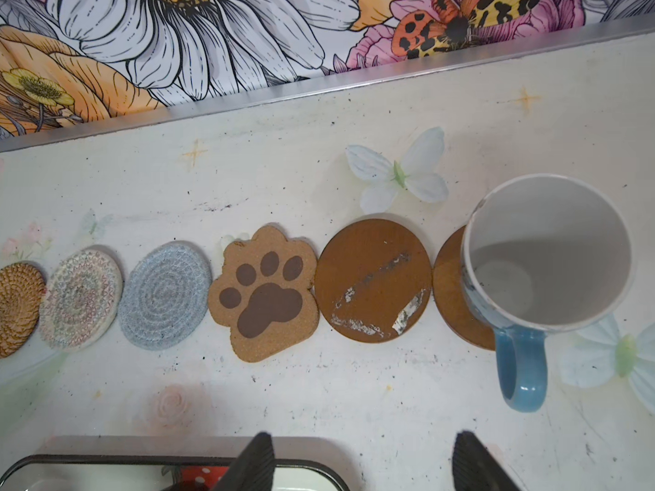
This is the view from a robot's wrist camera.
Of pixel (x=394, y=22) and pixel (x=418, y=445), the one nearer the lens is pixel (x=418, y=445).
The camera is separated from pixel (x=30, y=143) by 53 centimeters.
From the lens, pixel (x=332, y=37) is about 37 centimeters away.
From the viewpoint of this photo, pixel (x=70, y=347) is 36 centimeters away.
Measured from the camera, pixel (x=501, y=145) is 30 centimeters away.
